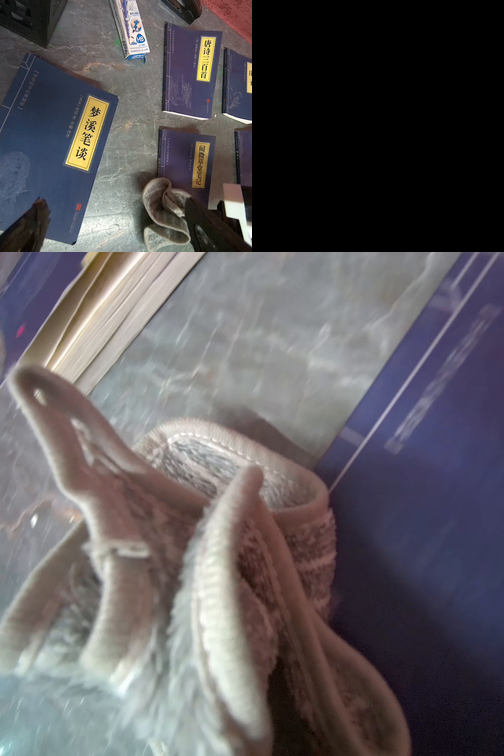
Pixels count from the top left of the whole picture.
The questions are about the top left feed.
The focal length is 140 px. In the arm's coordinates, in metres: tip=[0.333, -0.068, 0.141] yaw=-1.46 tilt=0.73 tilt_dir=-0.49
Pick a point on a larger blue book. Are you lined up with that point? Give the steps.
Larger blue book: at (39, 148)
Spot straight below the gripper: (82, 174)
Error right in the picture: about -0.051 m
Error up in the picture: about 0.032 m
Picture right, in the arm's axes = (cos(yaw), sin(yaw)) = (cos(-1.46), sin(-1.46)) = (0.111, -0.994)
Picture up, in the arm's axes = (-sin(yaw), cos(yaw)) = (0.994, 0.111)
Move = error right * picture right + error up * picture up = -0.051 * (0.111, -0.994) + 0.032 * (0.994, 0.111) = (0.026, 0.054) m
New position = tip + move = (0.333, -0.068) + (0.026, 0.054) = (0.359, -0.014) m
Length of the move = sqrt(0.026^2 + 0.054^2) = 0.060 m
Lined up (within 0.02 m)? 0.060 >= 0.02, so no
